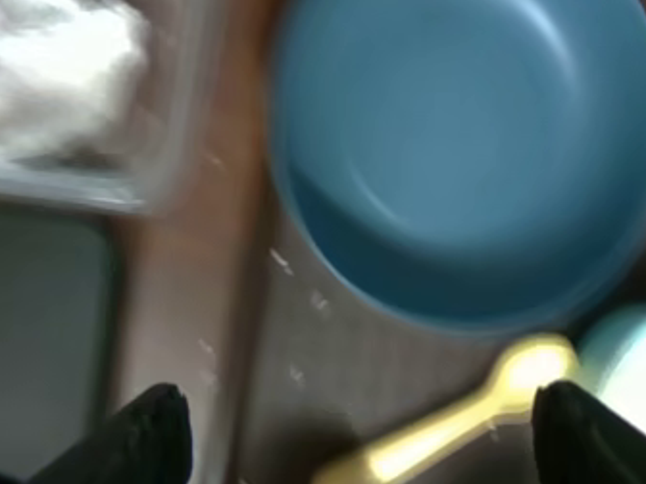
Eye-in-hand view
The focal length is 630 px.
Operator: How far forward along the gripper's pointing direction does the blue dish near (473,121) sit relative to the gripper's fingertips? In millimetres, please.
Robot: ~250mm
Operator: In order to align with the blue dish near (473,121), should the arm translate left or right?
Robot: right
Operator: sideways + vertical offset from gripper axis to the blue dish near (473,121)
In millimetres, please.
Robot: right: 63mm, then down: 42mm
